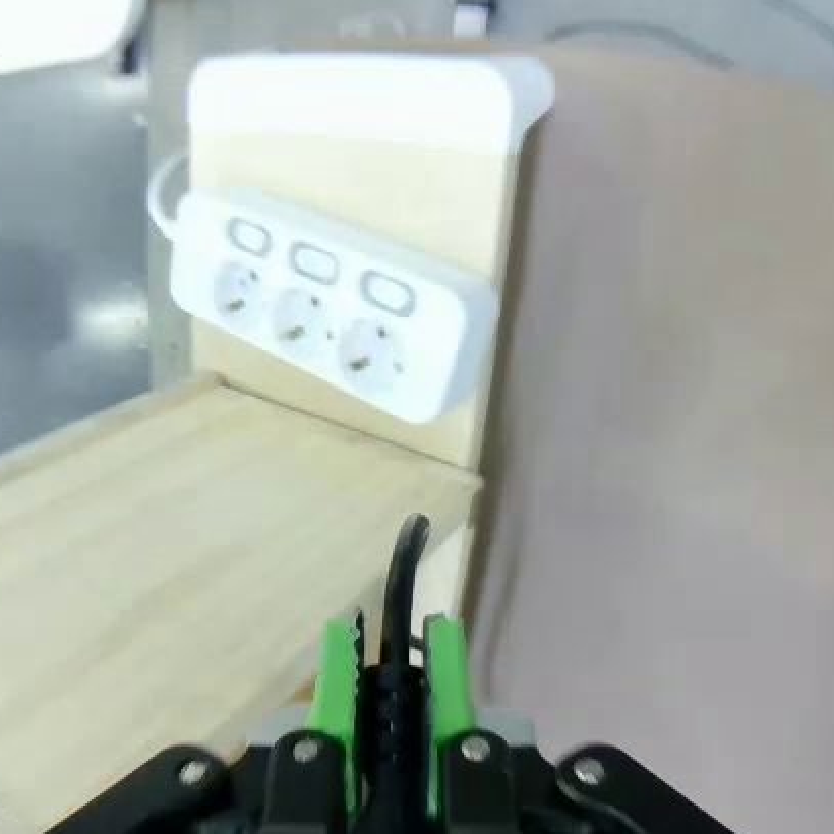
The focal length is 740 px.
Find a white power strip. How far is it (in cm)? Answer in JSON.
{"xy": [375, 316], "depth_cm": 33.4}
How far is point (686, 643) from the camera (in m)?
0.406
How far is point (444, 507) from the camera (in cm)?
35.2
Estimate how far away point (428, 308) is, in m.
0.317
